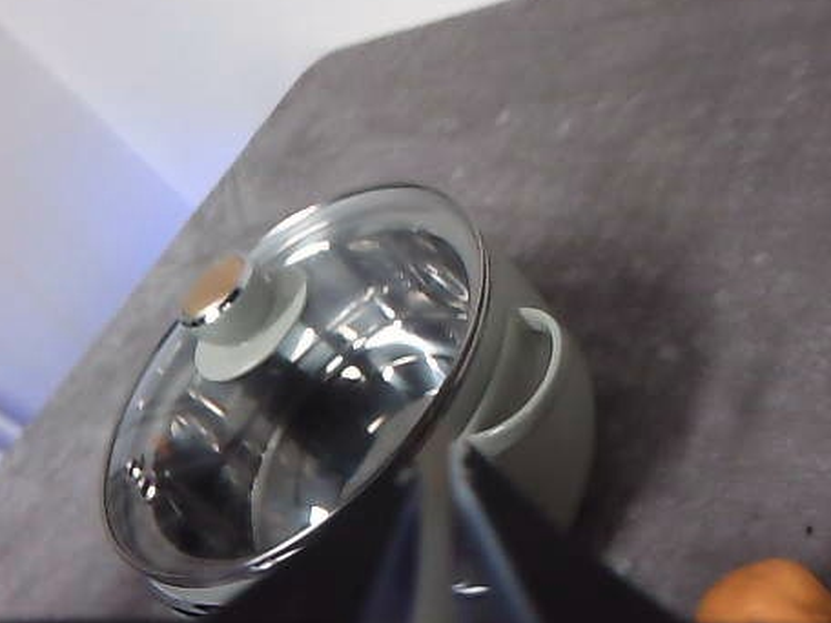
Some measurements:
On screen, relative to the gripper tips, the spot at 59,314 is higher.
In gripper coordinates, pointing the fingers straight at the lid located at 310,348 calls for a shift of 76 millimeters left and 133 millimeters down.
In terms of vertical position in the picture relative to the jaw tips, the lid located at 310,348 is further up.
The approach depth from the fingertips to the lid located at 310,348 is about 340 millimeters.
